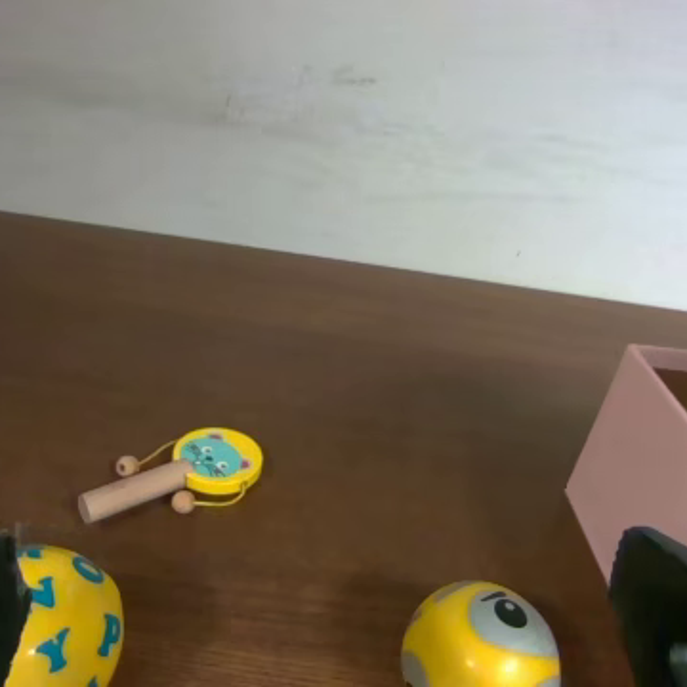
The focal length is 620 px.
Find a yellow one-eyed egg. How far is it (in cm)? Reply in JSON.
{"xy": [478, 640], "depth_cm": 21.6}
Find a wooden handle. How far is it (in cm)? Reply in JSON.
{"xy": [128, 493], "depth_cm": 30.7}
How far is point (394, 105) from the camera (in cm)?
54.8
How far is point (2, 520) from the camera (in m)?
0.302
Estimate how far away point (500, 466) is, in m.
0.384
